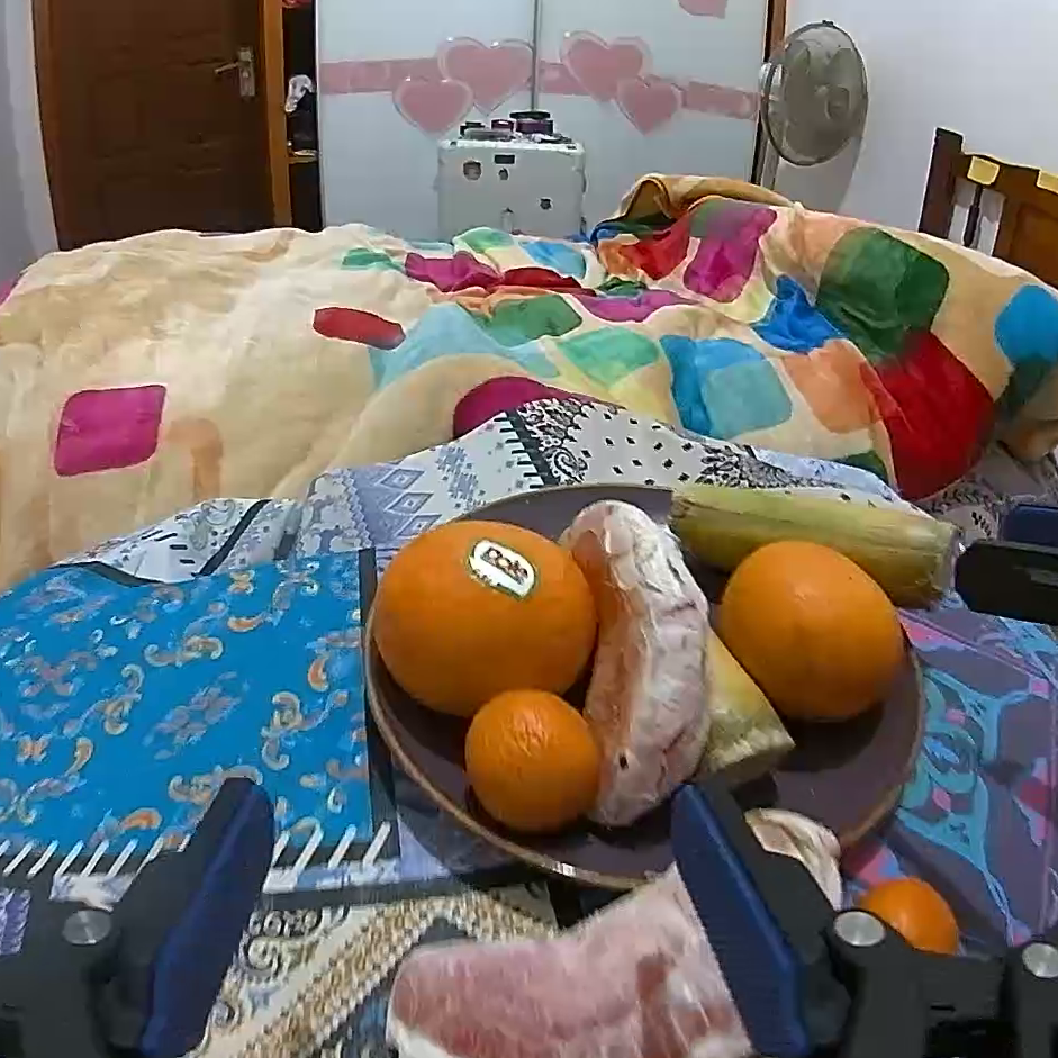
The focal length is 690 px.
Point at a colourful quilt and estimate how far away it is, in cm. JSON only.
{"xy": [157, 374], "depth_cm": 49.1}
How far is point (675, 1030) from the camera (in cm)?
12.4
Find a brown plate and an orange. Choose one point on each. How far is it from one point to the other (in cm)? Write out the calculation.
Brown plate: pixel (844, 776), depth: about 18.7 cm
Orange: pixel (482, 608), depth: about 18.2 cm
Offset across the image: about 12.3 cm
Depth offset = 18.7 - 18.2 = 0.5 cm
Total distance = sqrt(offset across the image^2 + depth offset^2) = sqrt(12.3^2 + 0.5^2) = 12.3 cm
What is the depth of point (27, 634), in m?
0.253
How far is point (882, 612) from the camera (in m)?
0.192
